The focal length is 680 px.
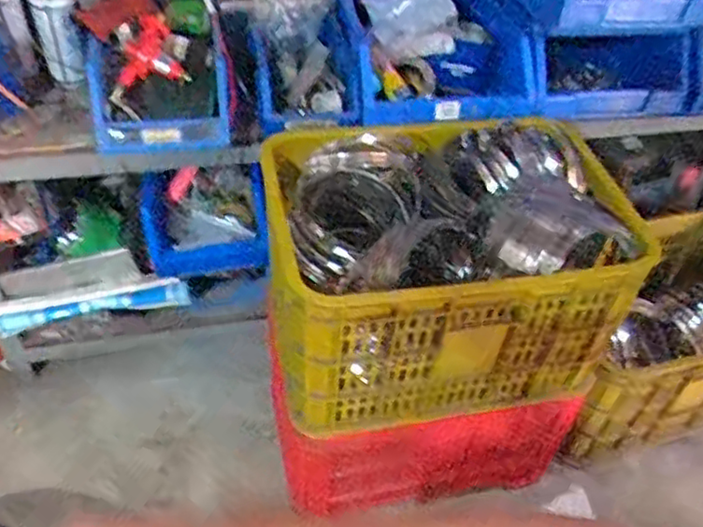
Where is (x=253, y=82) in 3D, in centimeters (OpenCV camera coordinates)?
(-15.7, -29.1, 110.7)

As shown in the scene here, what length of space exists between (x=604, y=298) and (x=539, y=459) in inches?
21.77

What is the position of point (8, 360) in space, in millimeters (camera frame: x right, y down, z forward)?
(-733, 207, 1501)

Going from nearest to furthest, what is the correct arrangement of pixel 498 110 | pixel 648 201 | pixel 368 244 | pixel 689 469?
pixel 368 244
pixel 498 110
pixel 689 469
pixel 648 201

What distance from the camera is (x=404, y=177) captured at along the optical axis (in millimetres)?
1034

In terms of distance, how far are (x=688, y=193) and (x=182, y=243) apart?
1.225 metres

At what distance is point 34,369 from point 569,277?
117.0 cm

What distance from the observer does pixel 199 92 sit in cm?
112.5

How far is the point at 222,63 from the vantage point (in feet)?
3.640

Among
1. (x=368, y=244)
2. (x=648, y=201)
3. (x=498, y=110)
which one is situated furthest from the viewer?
(x=648, y=201)

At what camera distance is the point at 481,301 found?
0.886 m

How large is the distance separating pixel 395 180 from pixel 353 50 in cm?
25.0

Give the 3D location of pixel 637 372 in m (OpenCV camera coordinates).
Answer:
(0.517, 0.197, 1.207)

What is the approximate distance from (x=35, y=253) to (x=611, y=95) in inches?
42.58

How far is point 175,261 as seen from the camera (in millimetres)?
1286

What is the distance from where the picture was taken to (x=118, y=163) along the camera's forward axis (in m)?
1.162

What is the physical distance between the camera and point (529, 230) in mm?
957

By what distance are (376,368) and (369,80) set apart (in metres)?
0.472

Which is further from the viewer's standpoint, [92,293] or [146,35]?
[92,293]

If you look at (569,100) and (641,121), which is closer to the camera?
(569,100)

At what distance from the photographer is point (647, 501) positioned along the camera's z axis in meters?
1.390

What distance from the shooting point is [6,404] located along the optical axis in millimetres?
1512

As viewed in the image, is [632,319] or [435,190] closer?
[435,190]
